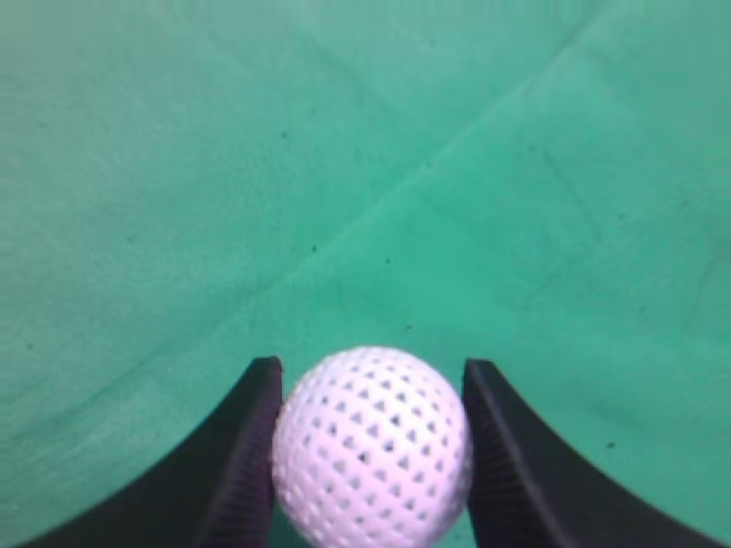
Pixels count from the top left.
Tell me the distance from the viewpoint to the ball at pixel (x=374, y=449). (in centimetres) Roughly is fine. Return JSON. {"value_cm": 9}
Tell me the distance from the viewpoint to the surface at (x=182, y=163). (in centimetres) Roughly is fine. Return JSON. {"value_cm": 13}
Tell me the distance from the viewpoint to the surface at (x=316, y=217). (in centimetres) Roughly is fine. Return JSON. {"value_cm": 14}
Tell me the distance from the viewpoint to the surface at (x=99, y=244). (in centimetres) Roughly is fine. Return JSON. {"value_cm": 13}
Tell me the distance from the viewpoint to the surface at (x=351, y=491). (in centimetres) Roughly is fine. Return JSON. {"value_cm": 9}
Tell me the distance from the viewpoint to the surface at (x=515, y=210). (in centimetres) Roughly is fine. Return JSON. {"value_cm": 15}
